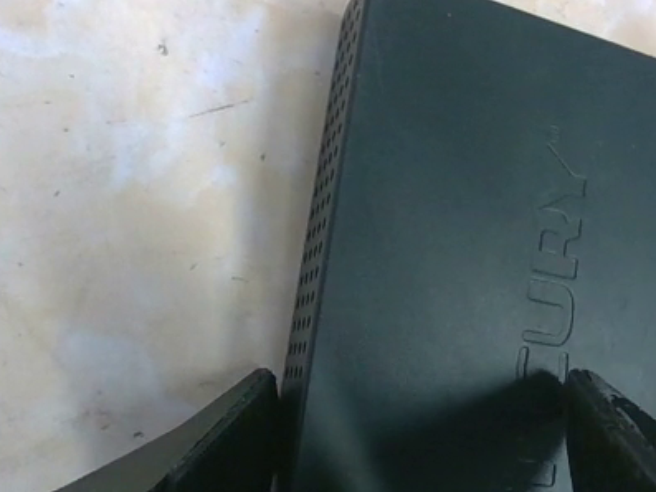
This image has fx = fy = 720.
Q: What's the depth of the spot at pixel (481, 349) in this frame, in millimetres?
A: 140
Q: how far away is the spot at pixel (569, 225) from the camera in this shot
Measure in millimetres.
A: 149
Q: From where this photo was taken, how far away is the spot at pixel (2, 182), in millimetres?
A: 146
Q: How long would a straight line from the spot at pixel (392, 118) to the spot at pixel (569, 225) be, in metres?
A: 0.044
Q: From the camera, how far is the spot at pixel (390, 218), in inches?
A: 5.6
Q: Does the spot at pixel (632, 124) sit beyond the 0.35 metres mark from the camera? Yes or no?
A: No.
